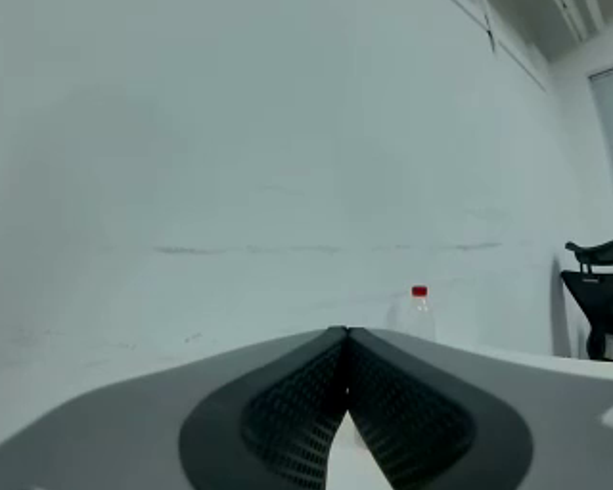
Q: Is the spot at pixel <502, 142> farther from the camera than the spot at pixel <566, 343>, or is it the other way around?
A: The spot at pixel <566, 343>.
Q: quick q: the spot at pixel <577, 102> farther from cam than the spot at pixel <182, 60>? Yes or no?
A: Yes.
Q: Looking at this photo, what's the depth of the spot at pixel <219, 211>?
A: About 45.5 centimetres.
